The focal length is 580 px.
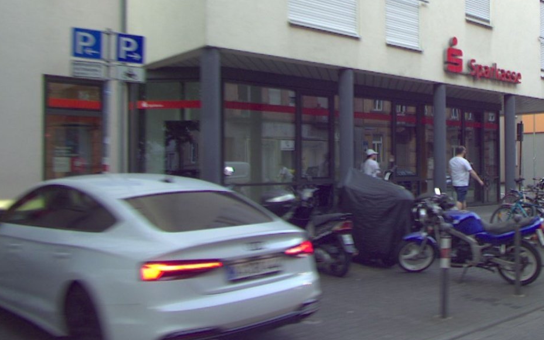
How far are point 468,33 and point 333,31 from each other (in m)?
4.64

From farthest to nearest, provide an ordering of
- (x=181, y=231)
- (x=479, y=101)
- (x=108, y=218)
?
(x=479, y=101) > (x=108, y=218) > (x=181, y=231)

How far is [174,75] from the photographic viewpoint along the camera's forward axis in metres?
12.2

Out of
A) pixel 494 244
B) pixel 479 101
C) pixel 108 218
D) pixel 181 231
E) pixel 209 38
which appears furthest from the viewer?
pixel 479 101

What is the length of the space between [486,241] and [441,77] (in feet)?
22.6

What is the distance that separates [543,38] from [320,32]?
8837mm

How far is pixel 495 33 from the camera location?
14806mm

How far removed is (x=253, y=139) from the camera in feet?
45.6

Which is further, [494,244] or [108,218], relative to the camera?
[494,244]

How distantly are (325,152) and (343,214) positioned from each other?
6950 mm

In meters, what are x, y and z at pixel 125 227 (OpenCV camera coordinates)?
(-1.07, 0.41, 4.55)

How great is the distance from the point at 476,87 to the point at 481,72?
0.62 m

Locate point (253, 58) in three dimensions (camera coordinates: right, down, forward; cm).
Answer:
(-33, -205, 1120)

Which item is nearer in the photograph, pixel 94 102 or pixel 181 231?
pixel 181 231

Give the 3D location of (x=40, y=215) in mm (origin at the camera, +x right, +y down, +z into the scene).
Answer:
(-1985, 378, 5466)

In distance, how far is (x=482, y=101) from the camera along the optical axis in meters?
17.4

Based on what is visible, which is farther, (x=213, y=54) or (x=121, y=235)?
(x=213, y=54)

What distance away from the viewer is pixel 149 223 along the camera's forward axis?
4.50m

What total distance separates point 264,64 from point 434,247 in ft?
18.8

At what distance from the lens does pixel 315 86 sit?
13373mm

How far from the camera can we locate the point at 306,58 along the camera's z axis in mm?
11099

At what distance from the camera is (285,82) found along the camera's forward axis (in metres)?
13.0

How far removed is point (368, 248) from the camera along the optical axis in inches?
328
